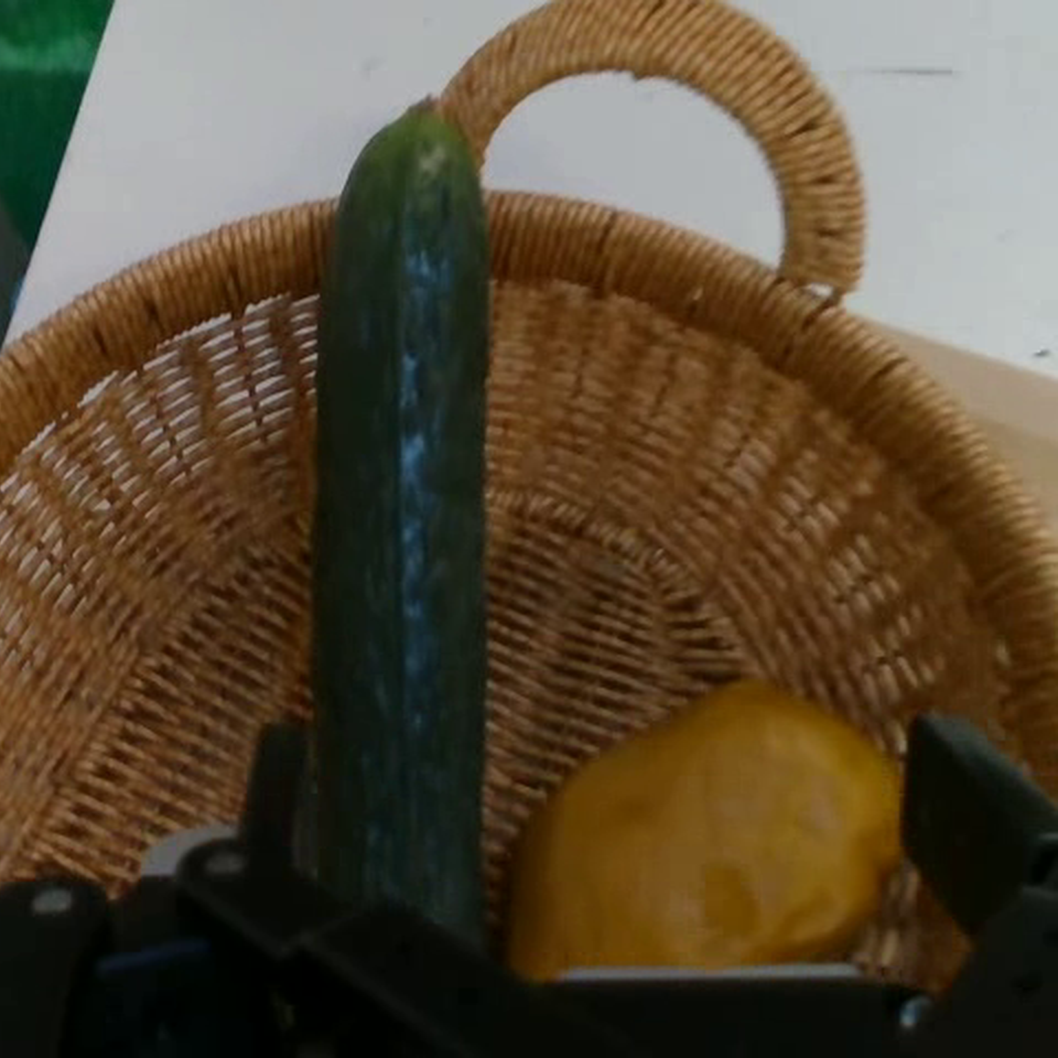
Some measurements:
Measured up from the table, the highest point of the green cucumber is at one hundred twenty-five millimetres.
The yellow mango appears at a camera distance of two hundred sixty-two millimetres.
